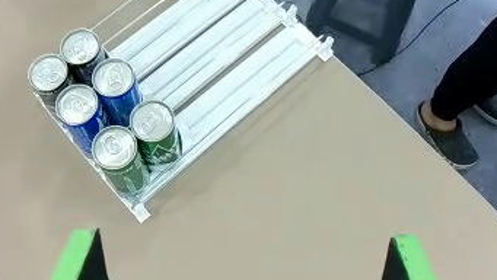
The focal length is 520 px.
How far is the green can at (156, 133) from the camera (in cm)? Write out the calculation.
Actual size ~ 4.5 cm
Endpoints: (138, 138), (176, 128)
Size in the image = sqrt((176 - 138)**2 + (138 - 128)**2) = 39 px
Depth = focal length * actual size / size in the image = 520 * 4.5 / 39 = 60.0 cm
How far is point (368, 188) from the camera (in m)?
0.710
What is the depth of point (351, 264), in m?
0.667
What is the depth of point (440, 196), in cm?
70.6
